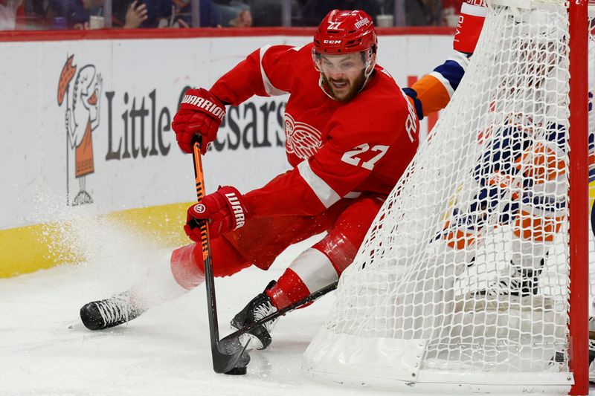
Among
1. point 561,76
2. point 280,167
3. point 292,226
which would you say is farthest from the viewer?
point 280,167

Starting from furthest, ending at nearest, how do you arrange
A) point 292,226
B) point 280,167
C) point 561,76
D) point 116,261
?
point 280,167
point 116,261
point 292,226
point 561,76

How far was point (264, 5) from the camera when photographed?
36.3ft

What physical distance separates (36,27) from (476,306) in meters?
3.42

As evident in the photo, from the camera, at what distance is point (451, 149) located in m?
5.54

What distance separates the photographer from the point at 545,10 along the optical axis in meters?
5.27

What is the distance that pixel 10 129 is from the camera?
27.5 feet

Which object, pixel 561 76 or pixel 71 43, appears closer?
pixel 561 76

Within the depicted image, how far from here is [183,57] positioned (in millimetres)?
10102

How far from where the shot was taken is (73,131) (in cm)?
890

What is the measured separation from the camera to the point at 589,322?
5.77 m

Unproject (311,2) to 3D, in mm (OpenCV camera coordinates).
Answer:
(74, -1046, 11555)

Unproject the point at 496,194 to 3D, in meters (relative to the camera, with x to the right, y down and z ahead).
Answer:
(0.52, -0.01, 5.63)

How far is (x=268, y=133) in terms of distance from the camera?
35.8ft

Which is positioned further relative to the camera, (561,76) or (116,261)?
(116,261)

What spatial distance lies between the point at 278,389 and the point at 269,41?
18.8 ft

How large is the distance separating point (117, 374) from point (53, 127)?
10.6 ft

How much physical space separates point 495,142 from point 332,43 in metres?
0.53

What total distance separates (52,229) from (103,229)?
0.33 meters

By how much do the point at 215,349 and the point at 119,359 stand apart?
0.42 metres

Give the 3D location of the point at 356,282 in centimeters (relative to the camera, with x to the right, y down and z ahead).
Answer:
(15, 22, 561)

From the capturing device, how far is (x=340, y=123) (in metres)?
5.79

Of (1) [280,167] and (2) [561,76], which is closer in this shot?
(2) [561,76]
